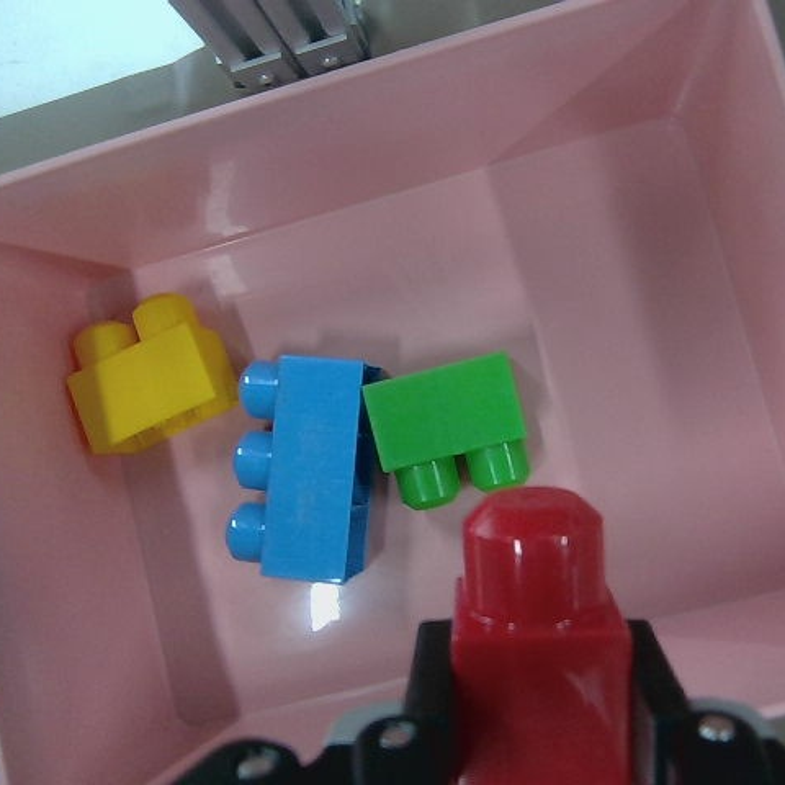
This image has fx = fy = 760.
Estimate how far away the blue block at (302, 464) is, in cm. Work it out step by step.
True span ~ 9.4 cm
Opposite edges: (293, 578), (312, 358)
Span in pixels = sqrt((312 - 293)**2 + (578 - 358)**2) = 221 px
Depth = focal length * true span / span in pixels = 760 * 9.4 / 221 = 32.3 cm
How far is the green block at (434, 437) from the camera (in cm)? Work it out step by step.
True span ~ 6.2 cm
Opposite edges: (379, 451), (522, 415)
Span in pixels = sqrt((522 - 379)**2 + (451 - 415)**2) = 147 px
Depth = focal length * true span / span in pixels = 760 * 6.2 / 147 = 32.1 cm
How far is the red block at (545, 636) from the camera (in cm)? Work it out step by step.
True span ~ 3.1 cm
Opposite edges: (453, 636), (628, 636)
Span in pixels = 628 - 453 = 175 px
Depth = focal length * true span / span in pixels = 760 * 3.1 / 175 = 13.5 cm
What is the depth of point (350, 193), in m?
0.351
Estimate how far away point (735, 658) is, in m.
0.283
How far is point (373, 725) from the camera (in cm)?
11.4
